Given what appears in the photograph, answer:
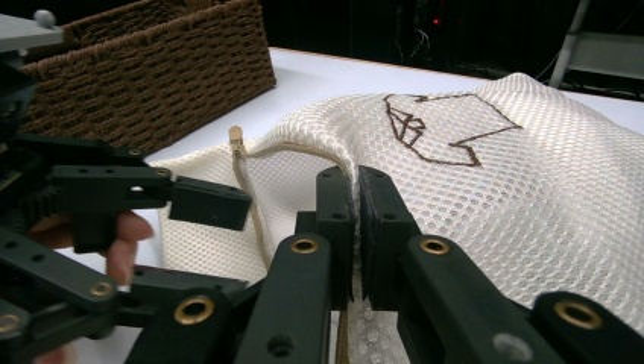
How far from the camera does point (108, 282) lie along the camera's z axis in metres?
0.108

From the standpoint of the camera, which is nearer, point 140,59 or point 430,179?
point 430,179

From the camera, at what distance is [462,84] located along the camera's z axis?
42.5 centimetres

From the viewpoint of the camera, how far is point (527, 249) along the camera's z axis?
14.8 cm

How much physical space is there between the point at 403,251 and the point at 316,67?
19.57 inches

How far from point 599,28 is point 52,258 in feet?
5.634

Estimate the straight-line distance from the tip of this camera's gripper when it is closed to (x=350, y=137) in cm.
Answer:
5.4

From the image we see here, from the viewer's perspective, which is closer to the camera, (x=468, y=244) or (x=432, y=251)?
(x=432, y=251)

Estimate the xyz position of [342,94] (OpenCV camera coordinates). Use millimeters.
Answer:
(28, -117, 443)

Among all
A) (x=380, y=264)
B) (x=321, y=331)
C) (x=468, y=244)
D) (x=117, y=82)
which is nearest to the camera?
(x=321, y=331)

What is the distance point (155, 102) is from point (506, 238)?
0.361 m

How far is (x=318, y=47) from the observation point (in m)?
1.695

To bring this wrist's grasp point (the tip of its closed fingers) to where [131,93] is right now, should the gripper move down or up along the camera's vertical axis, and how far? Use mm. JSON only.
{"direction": "up", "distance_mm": 99}

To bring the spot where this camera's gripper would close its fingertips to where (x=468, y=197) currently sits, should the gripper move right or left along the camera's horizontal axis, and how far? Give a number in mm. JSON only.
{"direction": "right", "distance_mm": 59}

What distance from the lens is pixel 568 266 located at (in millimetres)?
146

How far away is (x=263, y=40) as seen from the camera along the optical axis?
17.57 inches

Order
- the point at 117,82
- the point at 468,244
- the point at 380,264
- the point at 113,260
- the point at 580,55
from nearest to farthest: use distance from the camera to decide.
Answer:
the point at 380,264, the point at 468,244, the point at 113,260, the point at 117,82, the point at 580,55

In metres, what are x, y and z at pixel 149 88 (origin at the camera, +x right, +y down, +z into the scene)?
(-0.186, -0.101, 0.355)

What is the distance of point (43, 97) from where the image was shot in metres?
0.295

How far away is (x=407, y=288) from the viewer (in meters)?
0.073

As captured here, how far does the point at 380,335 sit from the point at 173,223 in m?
0.201

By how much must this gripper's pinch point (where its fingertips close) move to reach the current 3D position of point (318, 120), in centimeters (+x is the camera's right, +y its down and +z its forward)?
(-1.0, -3.5, 4.0)

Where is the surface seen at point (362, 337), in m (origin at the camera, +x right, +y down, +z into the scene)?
(0.011, 0.043, 0.091)

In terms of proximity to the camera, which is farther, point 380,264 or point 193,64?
point 193,64

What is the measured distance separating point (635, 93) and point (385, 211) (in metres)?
1.779

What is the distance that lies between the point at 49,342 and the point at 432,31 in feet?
6.699

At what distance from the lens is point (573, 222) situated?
0.160m
